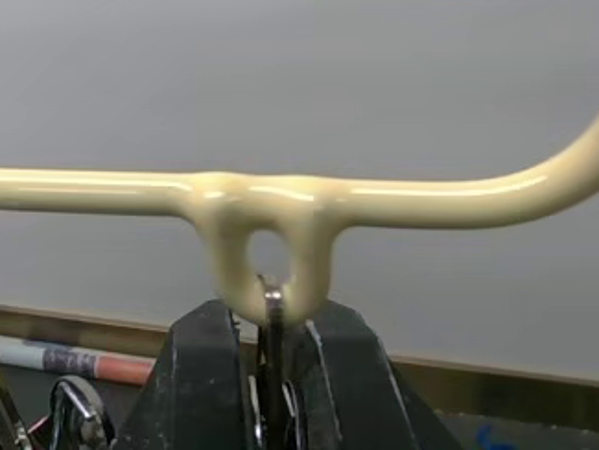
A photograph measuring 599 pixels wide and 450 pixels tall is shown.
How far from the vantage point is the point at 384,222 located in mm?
78

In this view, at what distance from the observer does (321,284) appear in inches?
3.17

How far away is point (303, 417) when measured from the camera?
3.06 inches

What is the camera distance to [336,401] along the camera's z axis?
0.237 feet

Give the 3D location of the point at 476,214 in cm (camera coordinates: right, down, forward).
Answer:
(1.8, -0.1, 7.6)

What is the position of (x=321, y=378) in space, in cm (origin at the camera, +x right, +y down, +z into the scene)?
(0.2, 1.6, 7.6)

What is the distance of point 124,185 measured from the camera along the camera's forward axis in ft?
0.268

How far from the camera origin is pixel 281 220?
7.8 centimetres

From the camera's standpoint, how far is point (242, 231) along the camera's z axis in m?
0.080

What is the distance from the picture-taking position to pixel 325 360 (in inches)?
3.06

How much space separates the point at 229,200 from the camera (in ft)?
0.258

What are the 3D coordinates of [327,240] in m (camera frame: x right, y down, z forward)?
(0.003, 0.002, 0.078)
